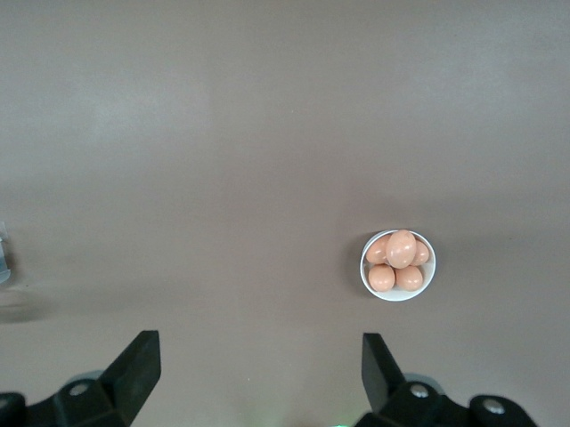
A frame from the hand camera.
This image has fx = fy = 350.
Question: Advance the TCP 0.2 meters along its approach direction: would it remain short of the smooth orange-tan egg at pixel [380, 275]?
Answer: yes

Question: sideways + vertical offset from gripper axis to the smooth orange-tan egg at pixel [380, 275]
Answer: 0.164 meters right and 0.082 meters down

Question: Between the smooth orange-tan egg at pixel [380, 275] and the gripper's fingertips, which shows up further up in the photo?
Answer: the smooth orange-tan egg at pixel [380, 275]

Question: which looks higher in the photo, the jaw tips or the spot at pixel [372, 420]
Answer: the jaw tips

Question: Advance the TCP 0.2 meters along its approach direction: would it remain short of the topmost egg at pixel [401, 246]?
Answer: yes

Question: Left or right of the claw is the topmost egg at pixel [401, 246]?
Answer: right

